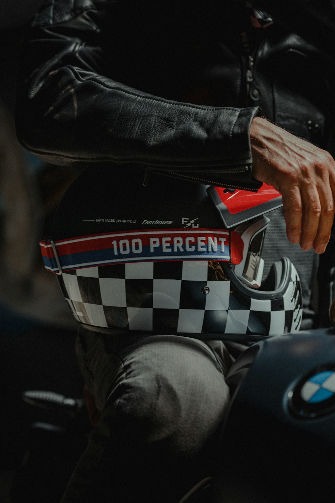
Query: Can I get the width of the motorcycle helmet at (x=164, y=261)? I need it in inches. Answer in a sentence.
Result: From the image, the width of the motorcycle helmet at (x=164, y=261) is estimated at 8.2 in.
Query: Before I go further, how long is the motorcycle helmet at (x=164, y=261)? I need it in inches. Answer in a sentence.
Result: Along its longest axis, the motorcycle helmet at (x=164, y=261) measures 13.4 in.
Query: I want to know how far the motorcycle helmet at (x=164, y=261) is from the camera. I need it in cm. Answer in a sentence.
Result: The motorcycle helmet at (x=164, y=261) appears at a camera distance of 69.3 cm.
